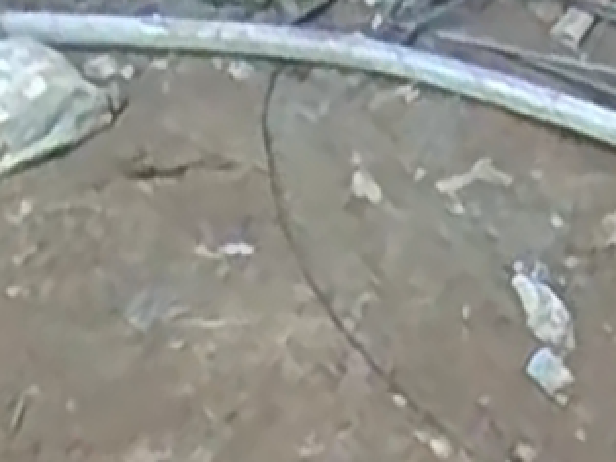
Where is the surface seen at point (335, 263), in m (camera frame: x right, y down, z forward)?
(0.017, 0.020, 0.932)

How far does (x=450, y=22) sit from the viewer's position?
1.14 metres

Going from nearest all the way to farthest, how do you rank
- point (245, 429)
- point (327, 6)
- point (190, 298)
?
point (245, 429), point (190, 298), point (327, 6)

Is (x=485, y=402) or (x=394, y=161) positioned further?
(x=394, y=161)

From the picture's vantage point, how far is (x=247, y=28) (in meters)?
1.07

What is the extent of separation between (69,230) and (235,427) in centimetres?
20.3

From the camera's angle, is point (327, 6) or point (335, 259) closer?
point (335, 259)

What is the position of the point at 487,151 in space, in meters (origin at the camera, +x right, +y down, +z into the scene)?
(0.118, -0.052, 1.006)

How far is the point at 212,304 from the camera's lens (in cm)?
91.5

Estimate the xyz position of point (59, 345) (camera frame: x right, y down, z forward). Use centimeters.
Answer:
(-14.0, 6.5, 88.6)

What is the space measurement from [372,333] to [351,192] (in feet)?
0.41

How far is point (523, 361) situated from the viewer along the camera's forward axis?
34.79 inches

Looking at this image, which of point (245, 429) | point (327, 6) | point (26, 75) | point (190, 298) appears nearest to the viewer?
point (245, 429)

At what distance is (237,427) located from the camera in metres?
0.82

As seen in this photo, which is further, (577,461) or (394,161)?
(394,161)

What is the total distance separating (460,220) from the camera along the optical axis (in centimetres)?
96.4

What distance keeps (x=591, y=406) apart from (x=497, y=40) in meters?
0.35

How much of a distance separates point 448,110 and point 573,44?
15.1 centimetres

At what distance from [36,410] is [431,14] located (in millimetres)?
457

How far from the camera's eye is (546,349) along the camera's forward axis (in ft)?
2.92

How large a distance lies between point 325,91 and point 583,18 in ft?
0.74

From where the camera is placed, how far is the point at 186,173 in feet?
3.25

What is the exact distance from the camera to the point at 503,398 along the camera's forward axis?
2.818 feet
